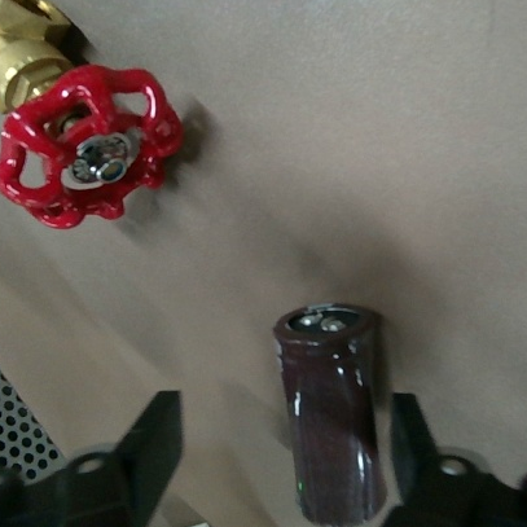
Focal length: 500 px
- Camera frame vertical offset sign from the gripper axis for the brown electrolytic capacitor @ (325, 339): Up
